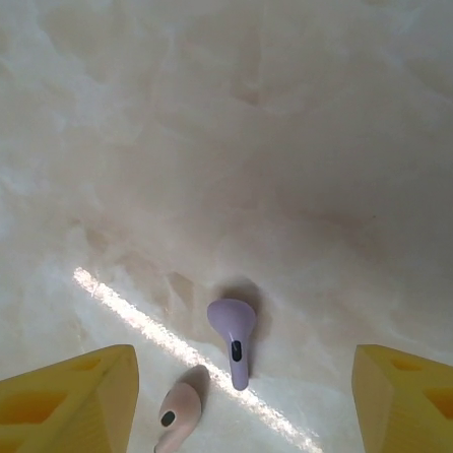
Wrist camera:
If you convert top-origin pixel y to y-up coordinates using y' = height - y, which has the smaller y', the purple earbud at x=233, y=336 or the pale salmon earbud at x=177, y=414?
The pale salmon earbud.
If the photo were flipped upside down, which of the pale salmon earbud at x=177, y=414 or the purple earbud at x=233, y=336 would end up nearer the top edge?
The pale salmon earbud.
